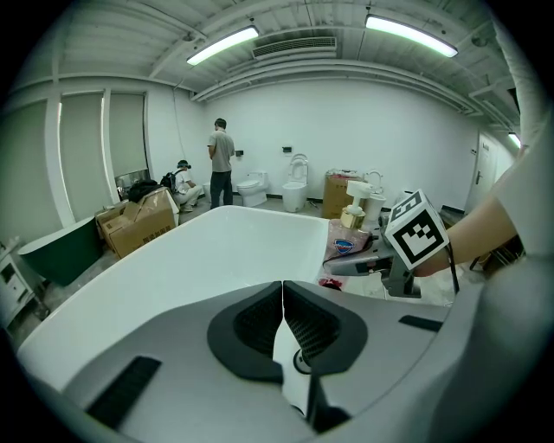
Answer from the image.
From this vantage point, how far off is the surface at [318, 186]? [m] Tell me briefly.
Roughly 2.46 m from the viewpoint.
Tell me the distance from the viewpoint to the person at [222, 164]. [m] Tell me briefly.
Estimated at 1.78 m.
